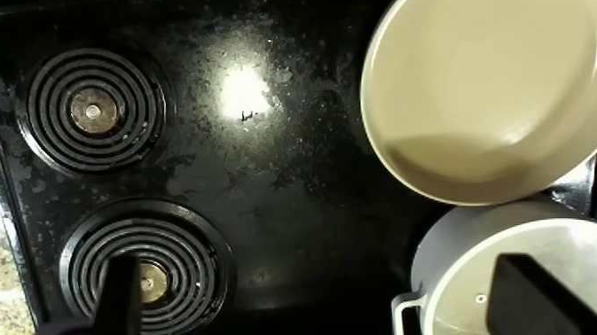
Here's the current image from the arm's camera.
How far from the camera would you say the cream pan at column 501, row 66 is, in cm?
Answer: 78.8 cm
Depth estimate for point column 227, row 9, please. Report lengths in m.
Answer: 0.721 m
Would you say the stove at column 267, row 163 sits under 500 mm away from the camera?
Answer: no
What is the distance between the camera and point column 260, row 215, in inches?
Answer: 31.9 in
